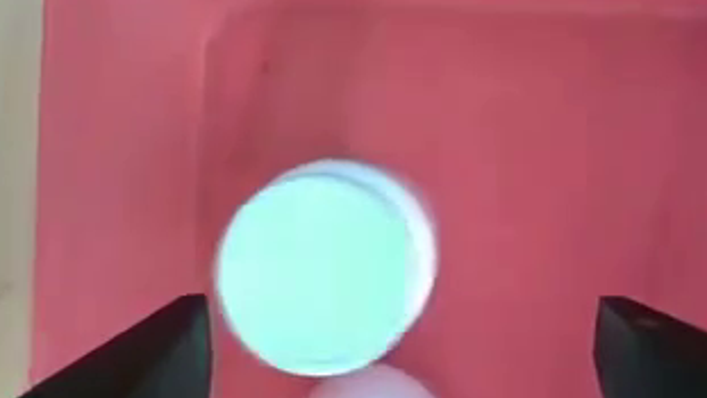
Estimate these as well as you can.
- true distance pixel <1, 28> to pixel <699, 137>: 19.2 cm.
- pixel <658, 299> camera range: 18.9 cm.
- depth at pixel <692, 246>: 18.7 cm.
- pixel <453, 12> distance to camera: 19.1 cm.
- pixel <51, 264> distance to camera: 14.1 cm.
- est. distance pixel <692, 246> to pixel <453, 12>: 8.5 cm.
